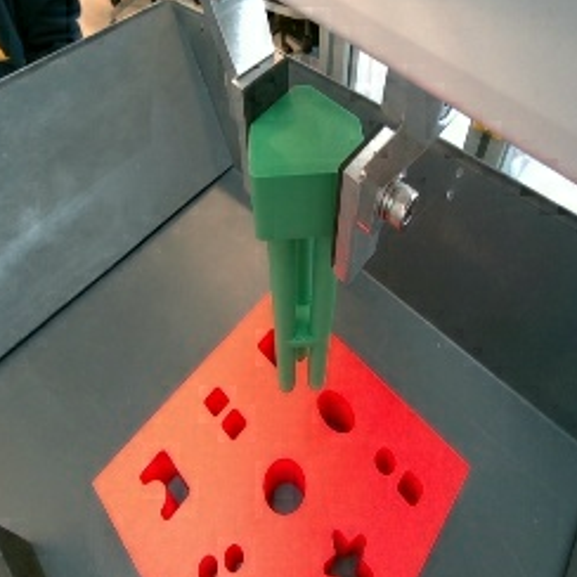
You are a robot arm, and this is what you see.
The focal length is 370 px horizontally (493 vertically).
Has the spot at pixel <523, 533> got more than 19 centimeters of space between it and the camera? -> Yes.
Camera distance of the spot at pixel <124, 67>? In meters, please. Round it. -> 0.50 meters.
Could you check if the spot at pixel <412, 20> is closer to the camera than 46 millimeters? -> No.
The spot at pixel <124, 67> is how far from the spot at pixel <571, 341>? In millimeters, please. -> 571 millimeters.
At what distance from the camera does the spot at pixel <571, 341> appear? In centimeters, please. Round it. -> 32 centimeters.
